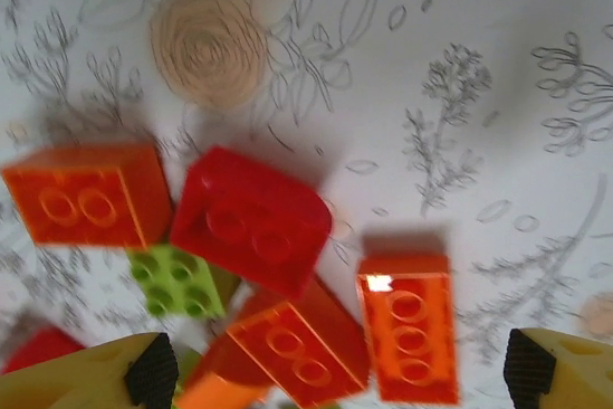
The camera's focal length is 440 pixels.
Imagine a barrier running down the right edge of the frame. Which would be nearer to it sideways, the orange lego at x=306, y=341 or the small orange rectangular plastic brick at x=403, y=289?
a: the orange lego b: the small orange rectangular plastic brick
b
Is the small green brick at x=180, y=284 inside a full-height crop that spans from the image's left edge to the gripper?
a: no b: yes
b
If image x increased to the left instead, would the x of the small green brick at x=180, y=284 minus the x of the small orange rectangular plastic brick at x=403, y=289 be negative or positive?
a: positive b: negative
a
